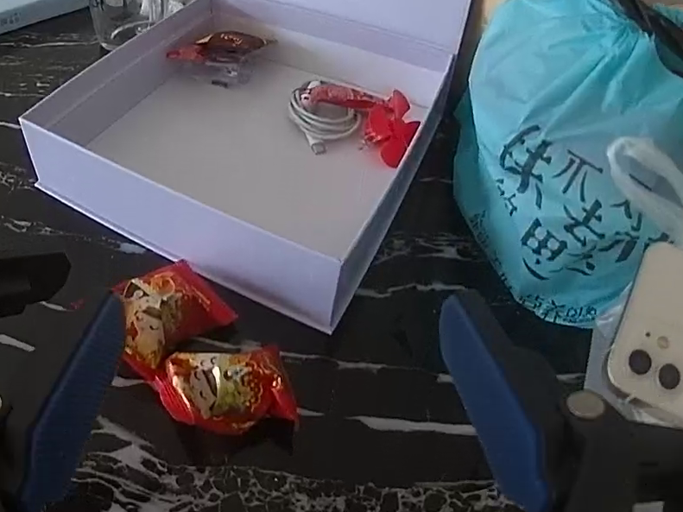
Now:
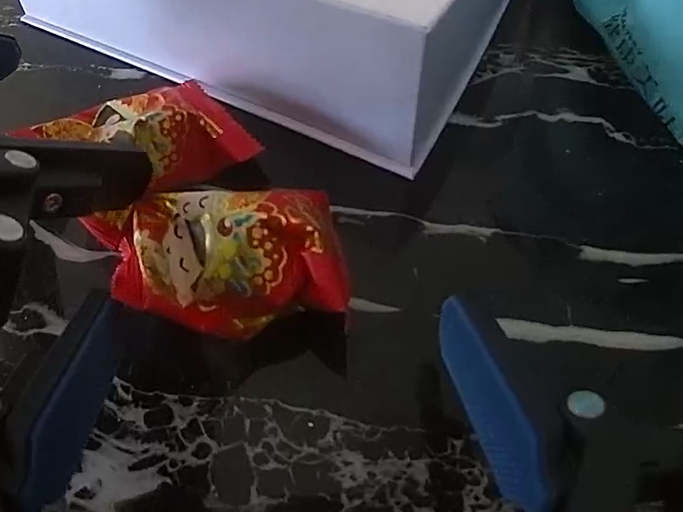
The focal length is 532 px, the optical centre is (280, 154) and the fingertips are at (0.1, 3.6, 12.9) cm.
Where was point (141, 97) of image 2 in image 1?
[156, 278]
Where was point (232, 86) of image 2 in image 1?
[209, 267]
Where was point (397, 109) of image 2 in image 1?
[323, 294]
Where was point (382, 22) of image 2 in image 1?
[314, 255]
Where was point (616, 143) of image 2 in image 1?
[470, 303]
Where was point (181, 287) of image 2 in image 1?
[203, 408]
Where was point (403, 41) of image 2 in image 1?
[327, 266]
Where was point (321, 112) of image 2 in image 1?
[271, 291]
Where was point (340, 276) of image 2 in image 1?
[291, 399]
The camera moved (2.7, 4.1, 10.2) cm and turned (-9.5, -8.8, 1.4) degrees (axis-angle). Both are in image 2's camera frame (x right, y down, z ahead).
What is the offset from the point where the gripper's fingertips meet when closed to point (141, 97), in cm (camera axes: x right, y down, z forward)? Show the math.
In image 1: (156, 278)
Lens distortion: small
With the camera's turn undone = (156, 278) rotated by (9.5, 8.8, -1.4) degrees = (244, 188)
Disparity in x = 244 - 141 = 103 px
Pixels from centre = 244 - 280 = -36 px
Depth = (focal length * move right - pixels from centre * move ahead) / disparity = (532 * 2.7 - (-36) * 10.2) / 103 = (1436.4 - (-367.2)) / 103 = 1803.6 / 103 = 17.5 cm
Right of the camera ~ -4.8 cm
Down from the camera ~ -1.9 cm
Offset = (right, down, depth) - fingertips = (-4.8, -1.9, 17.5) - (0.1, 3.6, 12.9) = (-4.9, -5.5, 4.6) cm
Between the fingers? no
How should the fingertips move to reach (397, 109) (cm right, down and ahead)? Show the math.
In image 1: (323, 294)
Lens distortion: too large to triangulate
Depth by eye ~ 15.5 cm
Right of the camera = (x - centre x) * depth / focal length = (397 - 280) * 15.5 / 532 = 3.4 cm
Down from the camera = (y - centre y) * depth / focal length = (109 - 154) * 15.5 / 532 = -1.3 cm
Offset = (right, down, depth) - fingertips = (3.4, -1.3, 15.5) - (0.1, 3.6, 12.9) = (3.3, -4.9, 2.6) cm
Between the fingers? no
